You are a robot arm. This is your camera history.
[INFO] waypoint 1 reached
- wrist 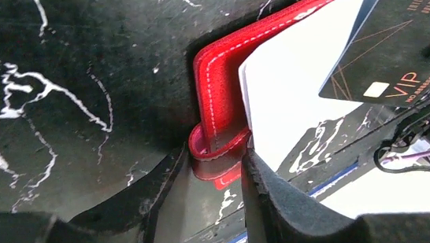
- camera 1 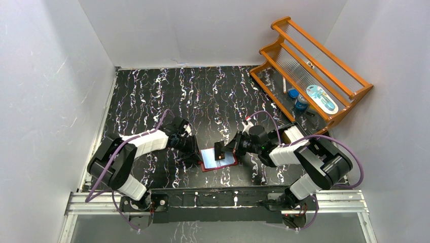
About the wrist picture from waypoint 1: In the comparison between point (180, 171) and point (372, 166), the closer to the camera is point (180, 171).
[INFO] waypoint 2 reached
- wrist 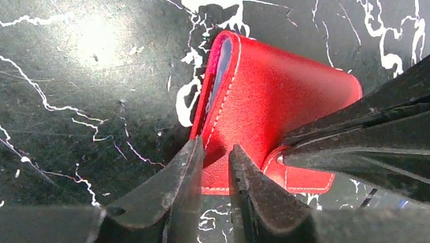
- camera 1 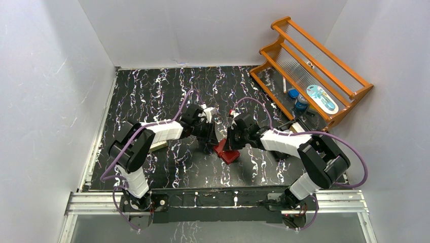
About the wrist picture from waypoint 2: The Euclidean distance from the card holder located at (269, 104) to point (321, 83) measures 3.8cm.
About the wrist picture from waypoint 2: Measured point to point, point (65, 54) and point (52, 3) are 1.7cm apart.
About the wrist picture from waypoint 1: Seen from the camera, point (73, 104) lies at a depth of 9.7cm.
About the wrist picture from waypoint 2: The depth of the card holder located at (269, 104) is 16.3cm.
